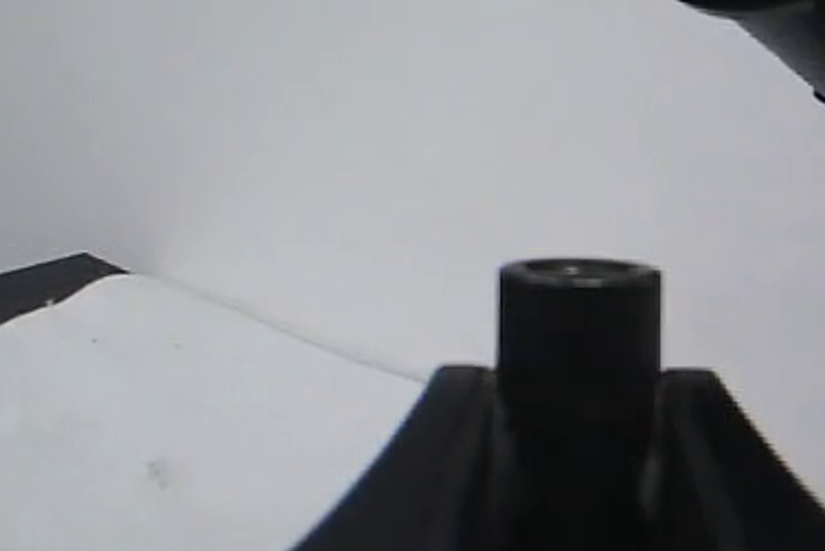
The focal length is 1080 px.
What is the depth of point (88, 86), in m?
0.808
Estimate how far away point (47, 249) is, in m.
0.855
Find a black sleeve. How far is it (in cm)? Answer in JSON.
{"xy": [575, 422], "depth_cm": 10.6}
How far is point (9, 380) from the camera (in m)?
0.663
